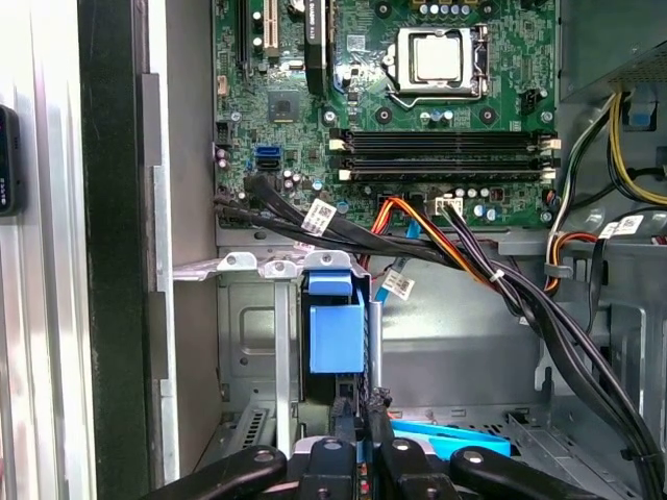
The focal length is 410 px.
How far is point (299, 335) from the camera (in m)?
0.162
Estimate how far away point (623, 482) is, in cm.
23.5
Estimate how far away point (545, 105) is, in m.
0.297
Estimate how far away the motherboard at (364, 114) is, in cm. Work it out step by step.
Actual size ≈ 24.2 cm
Edges: (216, 114), (553, 114)
Size in the image = 553 − 216 = 337 px
Depth = focal length × actual size ÷ size in the image = 410 × 24.2 ÷ 337 = 29.4 cm
